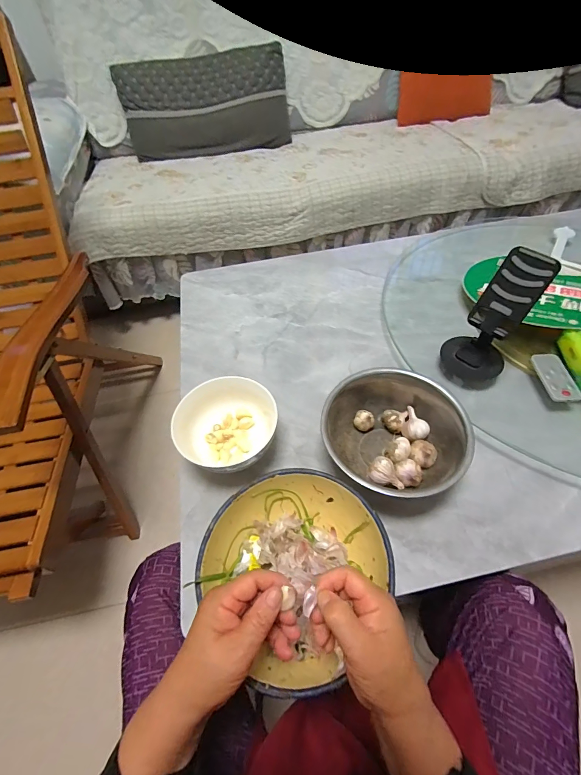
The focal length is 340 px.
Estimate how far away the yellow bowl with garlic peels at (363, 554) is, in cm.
37.3
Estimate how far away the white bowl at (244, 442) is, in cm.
48.2
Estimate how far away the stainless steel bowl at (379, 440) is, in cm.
46.1
